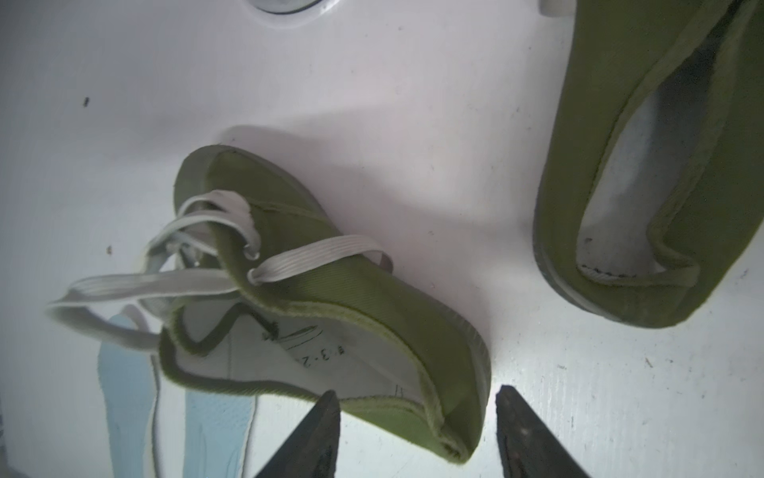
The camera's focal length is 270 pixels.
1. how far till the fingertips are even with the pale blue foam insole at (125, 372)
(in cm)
13.8 centimetres.
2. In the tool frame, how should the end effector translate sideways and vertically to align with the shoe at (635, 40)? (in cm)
Right by 8.4 centimetres, up by 10.7 centimetres.
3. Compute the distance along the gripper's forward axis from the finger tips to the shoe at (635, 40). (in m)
0.059 metres.
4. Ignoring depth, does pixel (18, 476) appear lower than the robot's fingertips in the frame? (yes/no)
Yes.
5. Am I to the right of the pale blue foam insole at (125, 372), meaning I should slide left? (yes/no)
Yes.
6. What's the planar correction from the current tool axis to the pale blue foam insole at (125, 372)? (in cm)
Left by 29.7 centimetres, down by 15.6 centimetres.
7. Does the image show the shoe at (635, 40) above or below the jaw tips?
Above.
